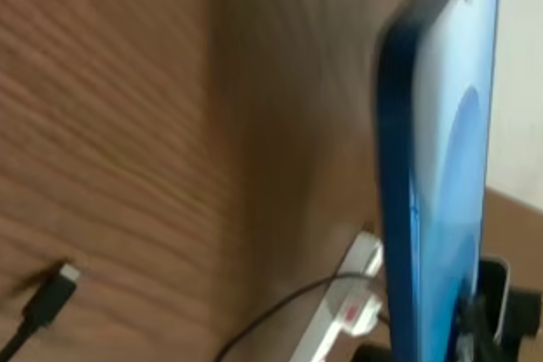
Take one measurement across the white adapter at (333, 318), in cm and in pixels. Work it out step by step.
Physical span: about 5.6 cm
Edge pixels: (317, 310), (362, 334)
Span in pixels = sqrt((362 - 317)^2 + (334 - 310)^2) = 51 px
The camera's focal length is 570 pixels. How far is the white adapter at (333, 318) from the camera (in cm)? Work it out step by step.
Depth = focal length * physical span / span in pixels = 570 * 5.6 / 51 = 62.6 cm
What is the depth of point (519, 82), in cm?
60.2
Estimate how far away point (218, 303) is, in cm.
40.1
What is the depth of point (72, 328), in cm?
26.8
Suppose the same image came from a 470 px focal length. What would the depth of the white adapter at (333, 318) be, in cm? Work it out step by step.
Depth = focal length * physical span / span in pixels = 470 * 5.6 / 51 = 51.6 cm
